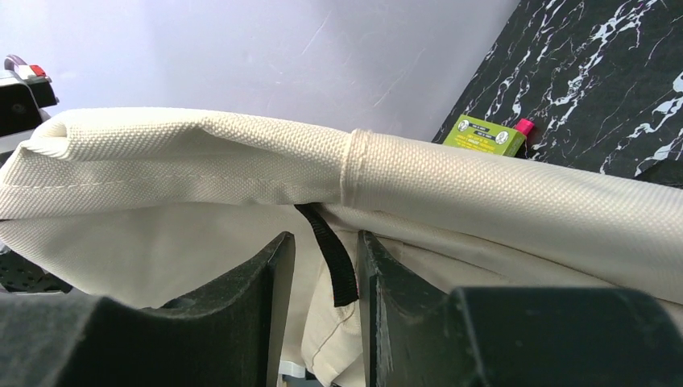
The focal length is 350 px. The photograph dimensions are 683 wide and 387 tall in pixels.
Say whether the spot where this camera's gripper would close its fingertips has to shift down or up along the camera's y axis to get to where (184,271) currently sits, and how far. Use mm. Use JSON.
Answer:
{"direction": "down", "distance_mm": 20}

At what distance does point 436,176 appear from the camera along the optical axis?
0.11 m

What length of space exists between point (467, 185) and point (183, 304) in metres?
0.09

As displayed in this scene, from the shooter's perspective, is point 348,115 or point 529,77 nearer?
point 529,77

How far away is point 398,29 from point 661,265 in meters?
0.72

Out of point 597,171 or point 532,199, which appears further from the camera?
point 597,171

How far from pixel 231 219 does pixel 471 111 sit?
0.65m

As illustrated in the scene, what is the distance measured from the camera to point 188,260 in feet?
0.57

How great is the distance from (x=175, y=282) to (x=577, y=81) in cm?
59.6

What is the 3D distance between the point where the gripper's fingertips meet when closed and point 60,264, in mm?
115

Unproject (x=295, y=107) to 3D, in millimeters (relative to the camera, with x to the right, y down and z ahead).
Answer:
(-98, -186, 726)

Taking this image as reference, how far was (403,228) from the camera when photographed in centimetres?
13.3

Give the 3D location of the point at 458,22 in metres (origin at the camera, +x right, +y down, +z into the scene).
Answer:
(0.253, -0.378, 0.753)

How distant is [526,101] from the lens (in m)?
0.59

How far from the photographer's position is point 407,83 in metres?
0.77

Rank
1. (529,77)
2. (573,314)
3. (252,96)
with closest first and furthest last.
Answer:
(573,314) → (529,77) → (252,96)

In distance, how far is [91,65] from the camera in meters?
0.61

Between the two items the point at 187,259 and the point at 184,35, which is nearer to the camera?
the point at 187,259

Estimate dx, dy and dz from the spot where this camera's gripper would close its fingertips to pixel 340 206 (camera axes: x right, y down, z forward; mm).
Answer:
(7, -14, -18)

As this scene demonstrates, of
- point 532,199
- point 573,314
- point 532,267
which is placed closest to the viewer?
point 573,314

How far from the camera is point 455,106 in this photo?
2.480ft

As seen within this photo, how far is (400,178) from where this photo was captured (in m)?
0.11

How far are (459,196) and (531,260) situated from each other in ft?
0.15

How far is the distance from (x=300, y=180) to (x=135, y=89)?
25.97 inches

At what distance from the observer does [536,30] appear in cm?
64.1

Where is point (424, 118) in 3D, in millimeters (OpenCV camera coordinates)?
(190, -183, 811)

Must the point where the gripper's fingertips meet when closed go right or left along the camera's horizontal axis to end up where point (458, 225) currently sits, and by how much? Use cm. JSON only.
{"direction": "right", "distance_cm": 4.8}
